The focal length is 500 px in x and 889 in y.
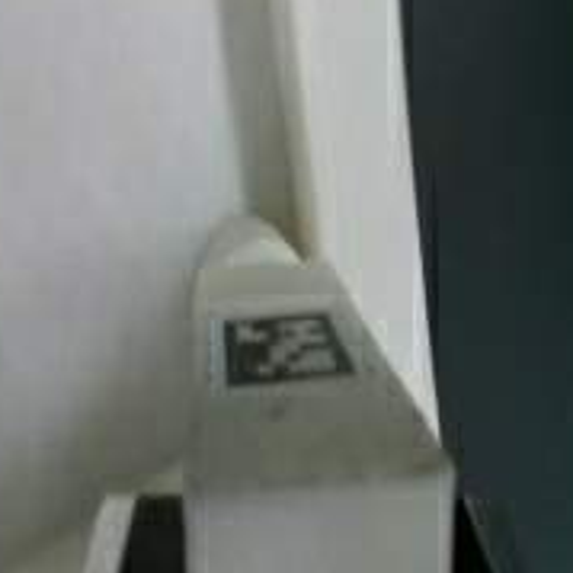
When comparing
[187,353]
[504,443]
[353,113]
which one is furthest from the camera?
[504,443]

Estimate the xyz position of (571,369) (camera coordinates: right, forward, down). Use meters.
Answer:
(0.105, 0.193, 0.017)

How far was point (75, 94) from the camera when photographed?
0.136 m

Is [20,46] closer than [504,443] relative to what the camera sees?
Yes

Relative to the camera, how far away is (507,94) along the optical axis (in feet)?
0.566

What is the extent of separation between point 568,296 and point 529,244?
0.021 m

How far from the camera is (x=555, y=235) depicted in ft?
0.604

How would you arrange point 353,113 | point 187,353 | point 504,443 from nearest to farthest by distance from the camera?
point 353,113, point 187,353, point 504,443

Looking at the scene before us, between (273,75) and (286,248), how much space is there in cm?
3.0

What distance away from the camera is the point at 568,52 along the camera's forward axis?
0.580 ft

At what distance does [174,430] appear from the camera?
154 mm

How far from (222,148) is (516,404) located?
0.391 feet

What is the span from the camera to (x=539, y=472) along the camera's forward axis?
0.636ft

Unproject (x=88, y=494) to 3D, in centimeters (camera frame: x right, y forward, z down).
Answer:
(-5.9, 14.9, 3.5)

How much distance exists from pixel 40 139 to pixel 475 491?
158 mm

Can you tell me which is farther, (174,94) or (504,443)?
(504,443)

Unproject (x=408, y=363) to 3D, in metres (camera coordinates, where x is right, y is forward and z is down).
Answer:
(0.034, 0.142, 0.012)

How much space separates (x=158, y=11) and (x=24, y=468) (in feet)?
0.273

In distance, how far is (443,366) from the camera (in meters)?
0.178

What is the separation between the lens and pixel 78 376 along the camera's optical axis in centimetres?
14.5

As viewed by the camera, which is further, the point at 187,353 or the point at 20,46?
the point at 187,353

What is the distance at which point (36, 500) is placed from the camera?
5.74 inches

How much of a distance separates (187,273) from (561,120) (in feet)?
0.432
